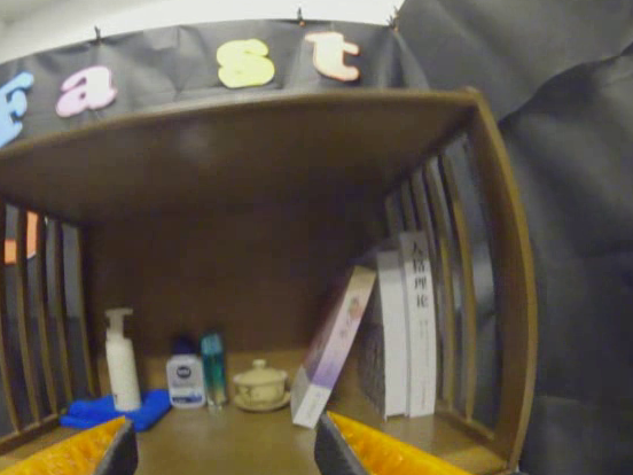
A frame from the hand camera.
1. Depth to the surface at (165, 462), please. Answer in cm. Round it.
~30 centimetres
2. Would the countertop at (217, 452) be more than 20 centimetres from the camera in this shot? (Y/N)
Y
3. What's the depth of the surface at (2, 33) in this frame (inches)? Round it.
~54 inches
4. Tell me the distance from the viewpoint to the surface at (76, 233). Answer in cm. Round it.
~55 centimetres
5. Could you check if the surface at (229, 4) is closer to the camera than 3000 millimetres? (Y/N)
Y
